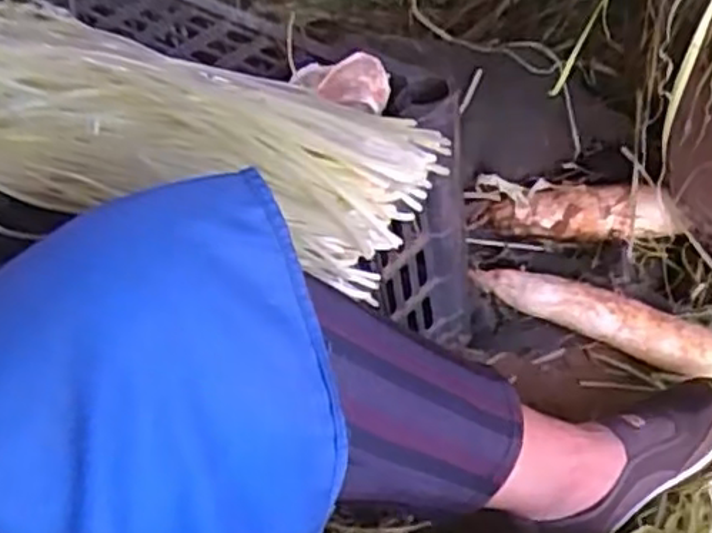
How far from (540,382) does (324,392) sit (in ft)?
1.41

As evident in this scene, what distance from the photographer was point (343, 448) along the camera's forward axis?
475mm

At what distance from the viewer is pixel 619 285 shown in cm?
83.1

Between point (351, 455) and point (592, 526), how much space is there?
292mm

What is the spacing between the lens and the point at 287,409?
441mm

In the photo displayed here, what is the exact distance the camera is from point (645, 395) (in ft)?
2.53

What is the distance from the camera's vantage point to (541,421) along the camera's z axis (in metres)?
0.62

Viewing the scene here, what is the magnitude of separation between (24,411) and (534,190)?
0.64 metres

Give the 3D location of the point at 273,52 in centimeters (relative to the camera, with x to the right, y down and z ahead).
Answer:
(-6.4, -17.7, 75.9)

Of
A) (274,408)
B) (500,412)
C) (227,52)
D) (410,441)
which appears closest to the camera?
(274,408)

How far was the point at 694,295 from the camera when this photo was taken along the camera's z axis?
2.746ft

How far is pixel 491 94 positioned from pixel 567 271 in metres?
0.20

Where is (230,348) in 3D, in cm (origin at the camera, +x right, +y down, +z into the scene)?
(-5.7, 4.1, 41.6)

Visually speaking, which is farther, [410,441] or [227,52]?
[227,52]

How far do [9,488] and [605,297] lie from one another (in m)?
0.59

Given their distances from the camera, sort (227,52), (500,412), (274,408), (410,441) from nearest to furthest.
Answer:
(274,408), (410,441), (500,412), (227,52)

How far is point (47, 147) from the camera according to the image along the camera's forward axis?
0.63m

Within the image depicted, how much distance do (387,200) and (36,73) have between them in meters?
0.27

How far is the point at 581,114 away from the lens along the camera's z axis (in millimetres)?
915

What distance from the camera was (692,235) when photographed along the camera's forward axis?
2.900 feet

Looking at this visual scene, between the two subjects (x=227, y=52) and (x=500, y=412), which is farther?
(x=227, y=52)

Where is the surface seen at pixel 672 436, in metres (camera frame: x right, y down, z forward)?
(0.273, 0.147, 0.685)
